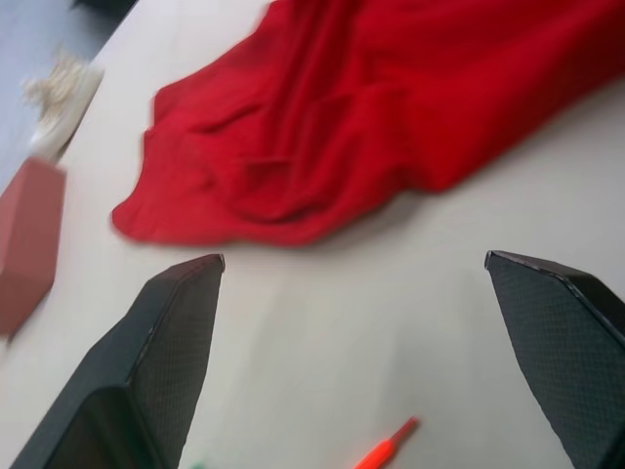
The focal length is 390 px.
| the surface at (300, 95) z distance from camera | 20.9 centimeters |
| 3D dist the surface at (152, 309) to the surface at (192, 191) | 20.2 centimeters |
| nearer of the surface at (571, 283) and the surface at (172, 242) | the surface at (571, 283) |
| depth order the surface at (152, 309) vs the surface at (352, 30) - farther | the surface at (352, 30) |
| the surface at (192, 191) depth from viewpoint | 25.7 centimeters |
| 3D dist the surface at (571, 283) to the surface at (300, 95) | 17.2 centimeters |
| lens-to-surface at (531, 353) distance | 8.0 centimeters |
